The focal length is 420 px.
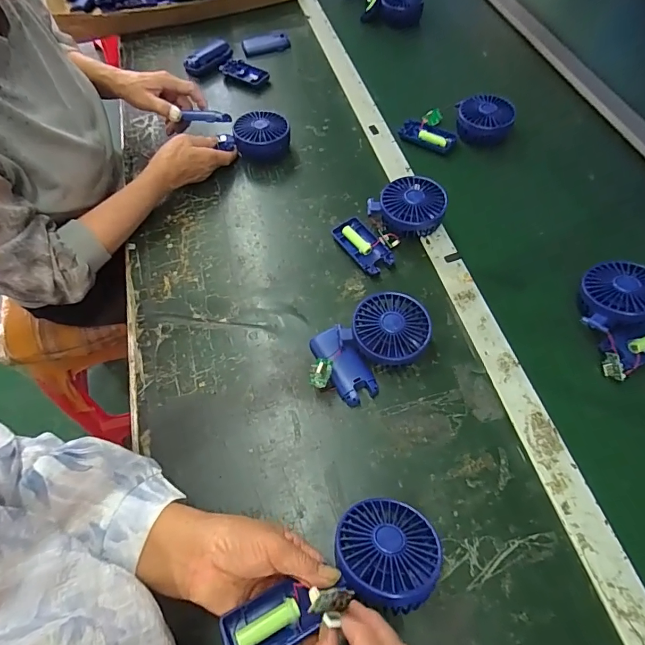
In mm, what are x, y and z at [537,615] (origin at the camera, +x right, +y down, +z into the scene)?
(187, 255, 363)

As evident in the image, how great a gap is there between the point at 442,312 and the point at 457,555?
264mm

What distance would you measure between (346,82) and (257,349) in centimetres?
53.0

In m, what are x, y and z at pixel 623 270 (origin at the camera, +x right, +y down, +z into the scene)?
(0.356, -0.062, 0.494)

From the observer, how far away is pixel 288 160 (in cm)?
66.1

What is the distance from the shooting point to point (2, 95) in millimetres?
465

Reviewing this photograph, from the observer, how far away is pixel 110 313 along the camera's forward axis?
72.0 cm

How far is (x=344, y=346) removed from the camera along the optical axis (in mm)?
476

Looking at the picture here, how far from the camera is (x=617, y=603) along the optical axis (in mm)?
360

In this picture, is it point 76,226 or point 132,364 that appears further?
point 76,226

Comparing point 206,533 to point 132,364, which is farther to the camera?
point 132,364

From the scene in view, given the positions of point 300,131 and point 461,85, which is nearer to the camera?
point 300,131

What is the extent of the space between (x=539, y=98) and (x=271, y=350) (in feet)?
2.403

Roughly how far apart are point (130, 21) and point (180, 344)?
2.439 ft

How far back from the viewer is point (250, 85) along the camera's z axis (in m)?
0.773

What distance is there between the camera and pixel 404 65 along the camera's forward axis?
35.77 inches

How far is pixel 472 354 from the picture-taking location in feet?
1.602

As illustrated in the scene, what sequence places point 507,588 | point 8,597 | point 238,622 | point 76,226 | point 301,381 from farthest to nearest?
point 76,226 → point 301,381 → point 507,588 → point 238,622 → point 8,597

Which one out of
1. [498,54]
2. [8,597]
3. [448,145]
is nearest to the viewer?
[8,597]

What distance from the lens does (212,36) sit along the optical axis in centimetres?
85.3

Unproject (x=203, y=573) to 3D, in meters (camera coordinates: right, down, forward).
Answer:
(-0.092, 0.194, 0.322)

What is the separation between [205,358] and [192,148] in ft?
1.011

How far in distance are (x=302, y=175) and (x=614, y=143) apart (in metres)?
0.556
